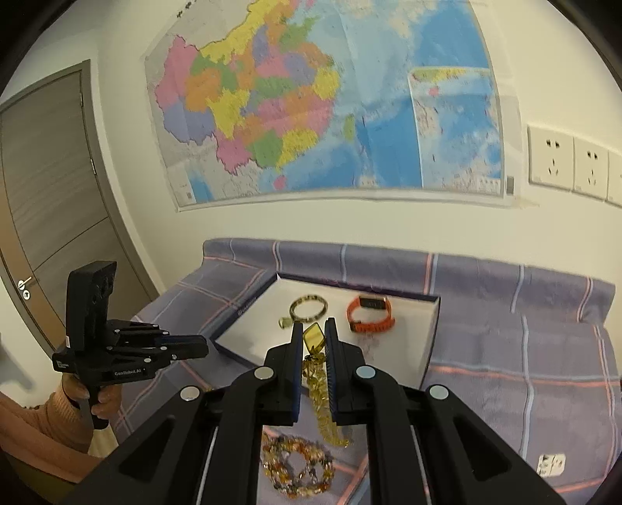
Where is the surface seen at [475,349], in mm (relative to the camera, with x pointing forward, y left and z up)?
(242, -211, -103)

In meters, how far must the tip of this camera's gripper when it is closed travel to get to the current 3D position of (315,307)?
0.262

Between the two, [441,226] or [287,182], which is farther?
[287,182]

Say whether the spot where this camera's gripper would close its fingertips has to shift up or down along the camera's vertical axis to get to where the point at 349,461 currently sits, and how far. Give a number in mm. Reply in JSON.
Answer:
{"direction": "down", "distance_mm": 155}

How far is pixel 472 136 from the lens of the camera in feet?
0.788

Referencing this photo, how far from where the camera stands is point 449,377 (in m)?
0.226

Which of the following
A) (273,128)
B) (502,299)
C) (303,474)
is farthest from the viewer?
(273,128)

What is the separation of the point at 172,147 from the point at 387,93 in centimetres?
65.1

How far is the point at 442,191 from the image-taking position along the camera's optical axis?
31.3 cm

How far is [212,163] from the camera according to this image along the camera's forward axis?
21.08 inches

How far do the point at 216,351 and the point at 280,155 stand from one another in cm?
37.5

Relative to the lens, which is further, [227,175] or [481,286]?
[227,175]

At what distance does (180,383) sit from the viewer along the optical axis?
11.63 inches

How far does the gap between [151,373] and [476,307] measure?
1.371 feet

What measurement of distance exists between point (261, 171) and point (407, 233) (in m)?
0.323

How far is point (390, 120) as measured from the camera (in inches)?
11.52

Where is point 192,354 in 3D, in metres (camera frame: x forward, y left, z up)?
(0.217, 0.126, -0.090)

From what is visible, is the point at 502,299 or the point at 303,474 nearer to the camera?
the point at 303,474

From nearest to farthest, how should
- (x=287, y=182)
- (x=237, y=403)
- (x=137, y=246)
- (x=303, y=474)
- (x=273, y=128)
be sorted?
(x=237, y=403) < (x=303, y=474) < (x=273, y=128) < (x=287, y=182) < (x=137, y=246)

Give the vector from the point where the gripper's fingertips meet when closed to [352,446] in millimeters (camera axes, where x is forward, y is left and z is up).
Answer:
(63, -40, -145)

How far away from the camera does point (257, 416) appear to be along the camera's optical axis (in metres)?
0.061

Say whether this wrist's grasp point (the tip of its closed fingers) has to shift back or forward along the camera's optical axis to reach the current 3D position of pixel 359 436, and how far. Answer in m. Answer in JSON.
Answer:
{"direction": "forward", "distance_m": 0.071}

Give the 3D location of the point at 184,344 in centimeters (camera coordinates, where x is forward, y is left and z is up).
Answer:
(21.4, 13.3, -7.8)

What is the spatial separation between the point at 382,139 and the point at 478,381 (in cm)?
35.9

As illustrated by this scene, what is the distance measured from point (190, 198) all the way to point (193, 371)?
564 millimetres

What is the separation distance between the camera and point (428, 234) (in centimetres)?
36.4

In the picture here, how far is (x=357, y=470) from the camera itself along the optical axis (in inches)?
6.58
